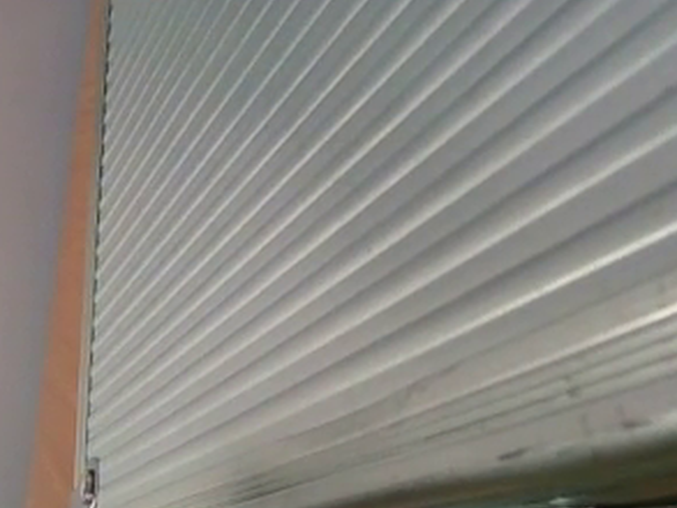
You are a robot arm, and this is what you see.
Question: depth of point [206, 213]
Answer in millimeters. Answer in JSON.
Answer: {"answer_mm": 128}

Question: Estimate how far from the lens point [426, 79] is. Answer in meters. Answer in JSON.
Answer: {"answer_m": 0.085}

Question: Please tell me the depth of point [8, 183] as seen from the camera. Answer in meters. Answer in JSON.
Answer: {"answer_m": 0.623}

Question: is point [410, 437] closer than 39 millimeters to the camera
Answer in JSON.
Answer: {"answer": false}

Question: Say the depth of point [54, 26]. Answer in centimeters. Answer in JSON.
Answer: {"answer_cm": 62.6}

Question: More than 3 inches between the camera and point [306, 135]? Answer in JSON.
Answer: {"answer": true}

